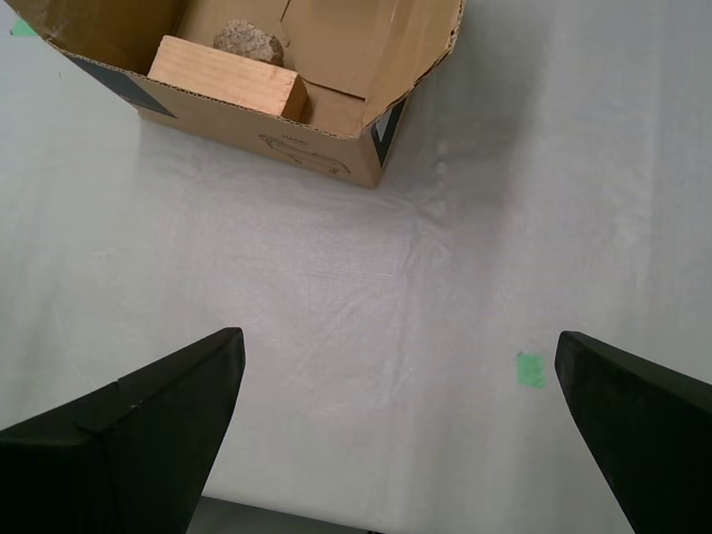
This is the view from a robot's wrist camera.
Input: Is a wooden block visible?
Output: yes
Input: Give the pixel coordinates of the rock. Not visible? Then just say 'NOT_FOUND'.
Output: (249, 41)
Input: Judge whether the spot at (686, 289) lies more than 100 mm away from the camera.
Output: yes
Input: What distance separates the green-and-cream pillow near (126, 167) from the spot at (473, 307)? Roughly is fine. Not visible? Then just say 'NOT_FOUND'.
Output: NOT_FOUND
